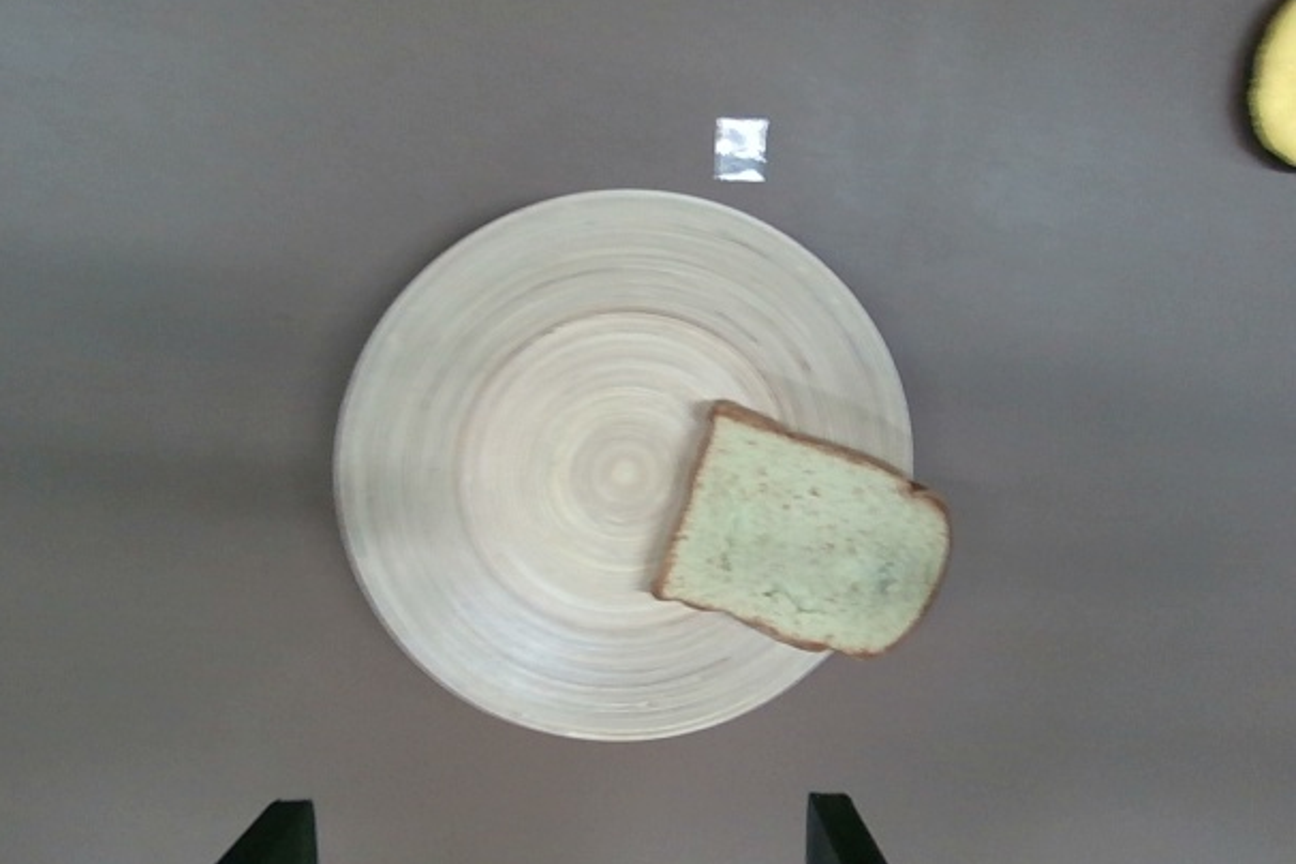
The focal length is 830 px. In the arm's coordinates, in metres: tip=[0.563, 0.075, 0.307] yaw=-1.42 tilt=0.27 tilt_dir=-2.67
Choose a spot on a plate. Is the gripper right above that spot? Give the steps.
Plate: pixel (533, 388)
Spot straight below the gripper: (549, 422)
Gap right in the image ≈ -0.007 m
Gap up in the image ≈ 0.019 m
Image right, in the arm's axes = (cos(yaw), sin(yaw)) = (cos(-1.42), sin(-1.42)) = (0.150, -0.989)
Image up, in the arm's axes = (-sin(yaw), cos(yaw)) = (0.989, 0.150)
Move = gap right × image right + gap up × image up = -0.007 × (0.150, -0.989) + 0.019 × (0.989, 0.150) = (0.018, 0.010) m
Target = tip + move = (0.563, 0.075) + (0.018, 0.010) = (0.581, 0.085) m
Length of the move = √(0.018² + 0.010²) = 0.021 m
Lined up (within 0.02 m)? 0.021 ≥ 0.02, so no
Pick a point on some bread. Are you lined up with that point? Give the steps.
Bread: pixel (805, 537)
Spot straight below the gripper: (549, 422)
Gap right in the image ≈ 0.134 m
Gap up in the image ≈ -0.059 m
Image right, in the arm's axes = (cos(yaw), sin(yaw)) = (cos(-1.42), sin(-1.42)) = (0.150, -0.989)
Image up, in the arm's axes = (-sin(yaw), cos(yaw)) = (0.989, 0.150)
Move = gap right × image right + gap up × image up = 0.134 × (0.150, -0.989) + (-0.059) × (0.989, 0.150) = (-0.038, -0.141) m
Target = tip + move = (0.563, 0.075) + (-0.038, -0.141) = (0.525, -0.066) m
Length of the move = √((-0.038)² + (-0.141)²) = 0.146 m
Lined up (within 0.02 m)? 0.146 ≥ 0.02, so no
